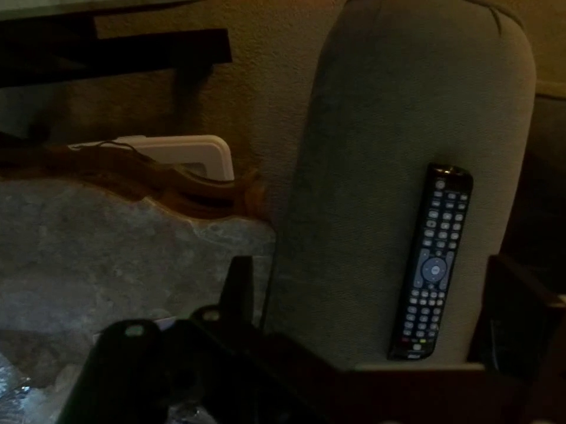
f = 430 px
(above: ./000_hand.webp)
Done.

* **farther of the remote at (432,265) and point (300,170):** point (300,170)
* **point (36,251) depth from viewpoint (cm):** 55
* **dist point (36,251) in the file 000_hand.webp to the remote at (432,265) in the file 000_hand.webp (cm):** 47
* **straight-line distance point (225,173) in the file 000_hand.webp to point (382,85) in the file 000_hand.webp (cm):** 58
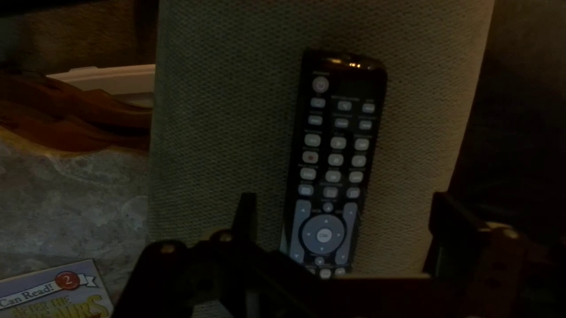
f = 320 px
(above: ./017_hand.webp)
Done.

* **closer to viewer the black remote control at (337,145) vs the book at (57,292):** black remote control
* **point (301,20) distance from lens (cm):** 19
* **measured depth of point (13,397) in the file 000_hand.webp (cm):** 58
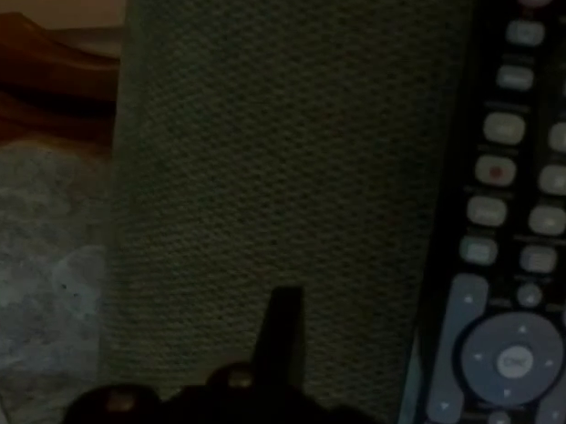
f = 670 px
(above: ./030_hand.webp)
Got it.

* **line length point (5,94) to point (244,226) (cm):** 33
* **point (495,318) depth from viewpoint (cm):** 15
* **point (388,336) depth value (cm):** 19
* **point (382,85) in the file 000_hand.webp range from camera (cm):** 44
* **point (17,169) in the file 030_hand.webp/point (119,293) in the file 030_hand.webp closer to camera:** point (119,293) in the file 030_hand.webp
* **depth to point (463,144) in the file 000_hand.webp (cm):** 44
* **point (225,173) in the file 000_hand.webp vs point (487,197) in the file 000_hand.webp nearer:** point (487,197) in the file 000_hand.webp
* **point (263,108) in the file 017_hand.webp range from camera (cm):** 20
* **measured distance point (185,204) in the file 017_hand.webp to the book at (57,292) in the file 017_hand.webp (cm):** 27
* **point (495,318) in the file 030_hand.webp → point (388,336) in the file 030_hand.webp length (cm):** 4
